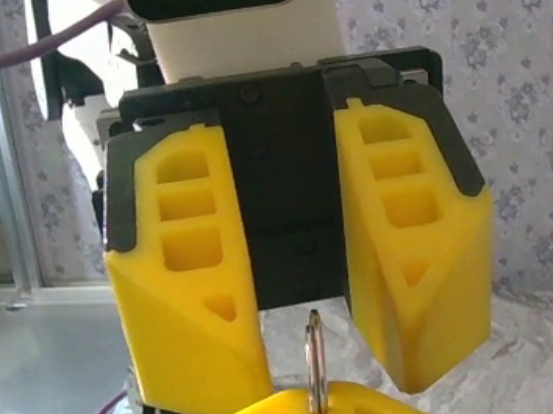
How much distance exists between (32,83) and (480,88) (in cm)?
52.1

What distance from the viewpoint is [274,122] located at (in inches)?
6.30

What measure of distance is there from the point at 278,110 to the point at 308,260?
1.73 inches

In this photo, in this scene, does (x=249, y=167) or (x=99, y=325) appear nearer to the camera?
(x=249, y=167)

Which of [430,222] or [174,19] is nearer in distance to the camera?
[430,222]

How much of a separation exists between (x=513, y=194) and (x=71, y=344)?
0.550 m

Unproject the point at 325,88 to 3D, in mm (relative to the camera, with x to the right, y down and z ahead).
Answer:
(12, -30, 151)

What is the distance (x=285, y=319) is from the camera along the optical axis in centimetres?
69.7

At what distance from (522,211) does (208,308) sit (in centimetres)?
73.0

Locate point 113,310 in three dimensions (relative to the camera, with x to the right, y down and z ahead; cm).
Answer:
(-19.3, 12.2, 74.1)

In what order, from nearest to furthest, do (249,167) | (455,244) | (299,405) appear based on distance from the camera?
1. (299,405)
2. (455,244)
3. (249,167)

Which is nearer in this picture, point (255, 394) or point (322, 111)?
point (255, 394)

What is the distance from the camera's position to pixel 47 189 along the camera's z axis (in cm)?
76.6

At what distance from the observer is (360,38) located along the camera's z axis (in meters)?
0.682

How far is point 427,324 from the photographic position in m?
0.099

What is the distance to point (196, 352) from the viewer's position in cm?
10.3

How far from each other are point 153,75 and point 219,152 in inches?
6.42

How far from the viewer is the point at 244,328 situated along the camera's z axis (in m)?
0.100

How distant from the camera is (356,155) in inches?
5.08

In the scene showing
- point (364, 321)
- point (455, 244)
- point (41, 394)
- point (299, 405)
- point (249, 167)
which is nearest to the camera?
point (299, 405)

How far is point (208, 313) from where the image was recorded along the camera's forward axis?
0.102 metres

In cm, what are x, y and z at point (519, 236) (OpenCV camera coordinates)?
(31.5, 3.8, 77.2)

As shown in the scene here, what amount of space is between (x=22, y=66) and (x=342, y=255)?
639 mm
